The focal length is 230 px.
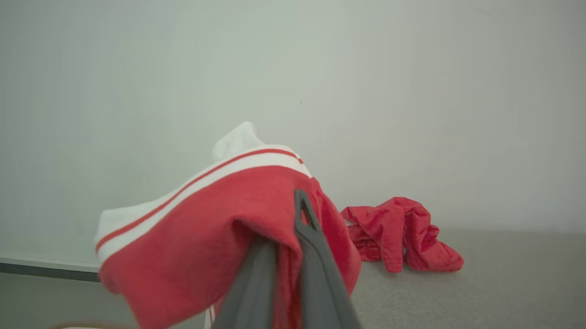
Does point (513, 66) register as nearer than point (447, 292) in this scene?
No

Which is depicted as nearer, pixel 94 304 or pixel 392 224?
pixel 392 224

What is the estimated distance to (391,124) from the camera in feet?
1.84

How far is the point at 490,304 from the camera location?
280mm

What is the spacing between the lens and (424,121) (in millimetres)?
559

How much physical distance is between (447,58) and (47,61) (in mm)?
942

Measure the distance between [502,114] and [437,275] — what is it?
1.673 ft

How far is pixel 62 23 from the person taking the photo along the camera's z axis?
0.46 metres

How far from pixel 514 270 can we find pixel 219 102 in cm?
66.0

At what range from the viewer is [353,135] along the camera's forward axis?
56.8 cm

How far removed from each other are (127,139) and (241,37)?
0.38 metres

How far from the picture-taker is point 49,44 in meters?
0.47

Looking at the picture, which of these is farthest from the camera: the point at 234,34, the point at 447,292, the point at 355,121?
the point at 355,121

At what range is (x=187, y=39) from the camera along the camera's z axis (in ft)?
1.58

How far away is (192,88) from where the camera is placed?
519mm

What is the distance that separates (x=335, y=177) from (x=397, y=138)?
7.44 inches

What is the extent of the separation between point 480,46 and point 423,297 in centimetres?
58.4

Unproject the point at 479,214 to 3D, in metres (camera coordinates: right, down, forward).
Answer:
(0.581, 0.100, 0.658)

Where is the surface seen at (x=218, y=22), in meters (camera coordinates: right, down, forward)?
(-0.155, -0.349, 0.474)

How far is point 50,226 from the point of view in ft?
2.06

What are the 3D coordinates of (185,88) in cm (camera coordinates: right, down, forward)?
(-24.6, -22.0, 51.8)

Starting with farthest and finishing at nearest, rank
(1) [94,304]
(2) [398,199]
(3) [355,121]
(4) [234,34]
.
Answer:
(1) [94,304], (3) [355,121], (4) [234,34], (2) [398,199]

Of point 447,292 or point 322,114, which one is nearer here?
point 447,292
